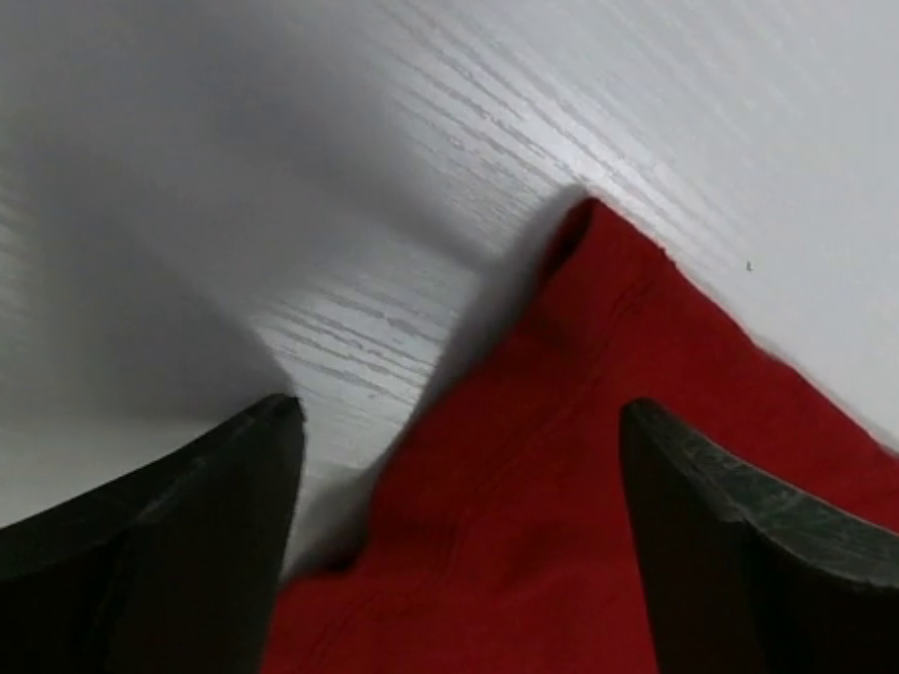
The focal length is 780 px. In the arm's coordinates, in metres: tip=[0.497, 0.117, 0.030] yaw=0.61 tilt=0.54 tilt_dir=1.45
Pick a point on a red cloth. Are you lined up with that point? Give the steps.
Red cloth: pixel (479, 647)
Where the gripper would land: (438, 367)
Offset right in the image ≈ 0.009 m
Offset up in the image ≈ -0.090 m
Image right, in the arm's axes = (cos(yaw), sin(yaw)) = (cos(0.61), sin(0.61)) = (0.820, 0.573)
Image up, in the arm's axes = (-sin(yaw), cos(yaw)) = (-0.573, 0.820)
Move = offset right × image right + offset up × image up = 0.009 × (0.820, 0.573) + (-0.090) × (-0.573, 0.820) = (0.059, -0.069) m
Target = tip + move = (0.497, 0.117) + (0.059, -0.069) = (0.556, 0.048) m
Length of the move = √(0.059² + (-0.069)²) = 0.091 m
Lined up (within 0.02 m)? 0.091 ≥ 0.02, so no
